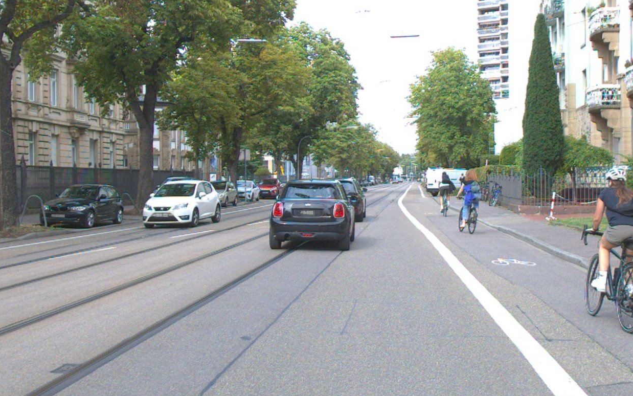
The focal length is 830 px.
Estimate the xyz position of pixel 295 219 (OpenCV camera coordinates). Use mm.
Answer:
(-413, 406, 16601)

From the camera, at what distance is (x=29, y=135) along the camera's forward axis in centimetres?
4761

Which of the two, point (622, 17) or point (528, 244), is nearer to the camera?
point (528, 244)

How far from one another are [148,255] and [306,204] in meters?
3.21

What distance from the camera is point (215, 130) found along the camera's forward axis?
51954mm

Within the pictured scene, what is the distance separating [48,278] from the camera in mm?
12636

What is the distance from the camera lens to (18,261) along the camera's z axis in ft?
50.3

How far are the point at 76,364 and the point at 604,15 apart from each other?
36.6 metres

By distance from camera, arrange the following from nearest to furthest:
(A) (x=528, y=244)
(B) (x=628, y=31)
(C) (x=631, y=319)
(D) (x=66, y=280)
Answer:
(C) (x=631, y=319) → (D) (x=66, y=280) → (A) (x=528, y=244) → (B) (x=628, y=31)

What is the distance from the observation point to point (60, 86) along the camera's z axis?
5188 cm

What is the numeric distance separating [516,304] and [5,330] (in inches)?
229

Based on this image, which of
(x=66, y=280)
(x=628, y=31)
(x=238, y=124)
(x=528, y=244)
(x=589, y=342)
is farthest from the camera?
(x=238, y=124)

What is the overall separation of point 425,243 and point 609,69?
25915 millimetres

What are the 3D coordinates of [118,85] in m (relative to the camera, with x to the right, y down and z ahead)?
(-8.24, -4.48, 34.64)

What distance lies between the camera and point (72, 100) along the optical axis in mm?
53185

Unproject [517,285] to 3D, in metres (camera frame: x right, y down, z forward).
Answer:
(2.92, 1.22, 11.95)

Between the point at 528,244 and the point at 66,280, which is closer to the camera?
the point at 66,280

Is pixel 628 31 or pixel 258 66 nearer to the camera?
pixel 628 31

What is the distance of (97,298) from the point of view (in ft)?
34.3

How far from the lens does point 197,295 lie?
10569 mm

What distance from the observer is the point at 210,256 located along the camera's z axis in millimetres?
15894

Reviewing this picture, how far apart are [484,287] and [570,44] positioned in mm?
42528

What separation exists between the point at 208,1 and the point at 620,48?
19591mm
